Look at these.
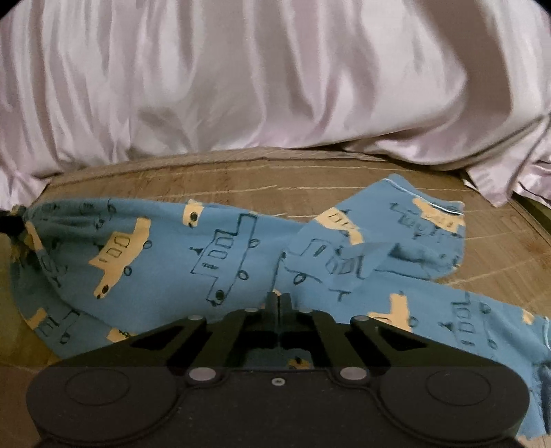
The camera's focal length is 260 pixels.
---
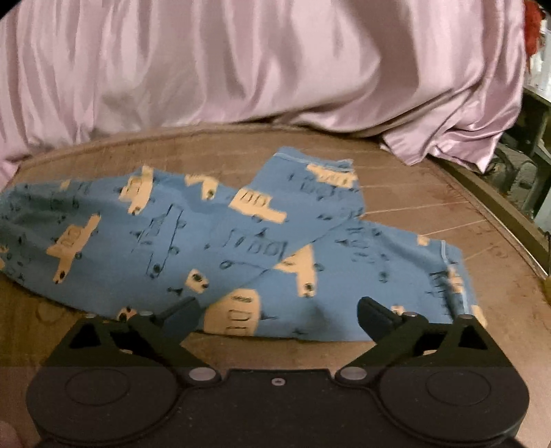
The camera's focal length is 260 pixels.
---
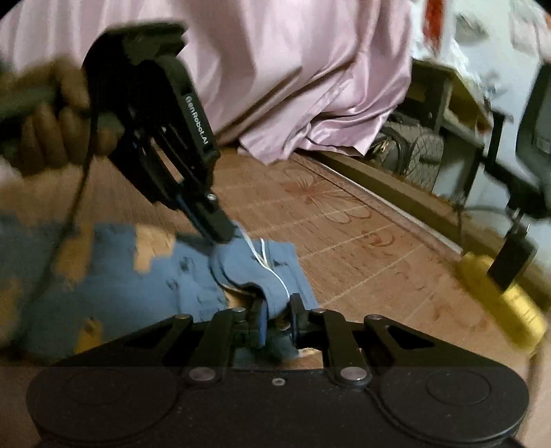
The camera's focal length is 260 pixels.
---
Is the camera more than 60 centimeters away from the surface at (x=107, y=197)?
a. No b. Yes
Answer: a
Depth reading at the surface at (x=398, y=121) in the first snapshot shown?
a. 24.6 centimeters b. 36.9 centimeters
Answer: b
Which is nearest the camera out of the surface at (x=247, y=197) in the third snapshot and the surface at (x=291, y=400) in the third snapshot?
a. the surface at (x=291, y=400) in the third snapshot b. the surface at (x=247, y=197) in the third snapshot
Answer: a
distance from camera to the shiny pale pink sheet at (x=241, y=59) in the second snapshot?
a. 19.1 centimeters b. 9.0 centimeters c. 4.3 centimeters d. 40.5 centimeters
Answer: d
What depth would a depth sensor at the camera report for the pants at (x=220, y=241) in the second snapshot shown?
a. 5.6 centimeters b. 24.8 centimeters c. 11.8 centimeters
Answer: b
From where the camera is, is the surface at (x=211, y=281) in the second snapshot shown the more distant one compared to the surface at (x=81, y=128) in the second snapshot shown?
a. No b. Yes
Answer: a
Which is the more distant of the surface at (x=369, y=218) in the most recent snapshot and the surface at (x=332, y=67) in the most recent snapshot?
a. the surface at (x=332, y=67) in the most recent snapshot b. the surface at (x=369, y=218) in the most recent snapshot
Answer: a
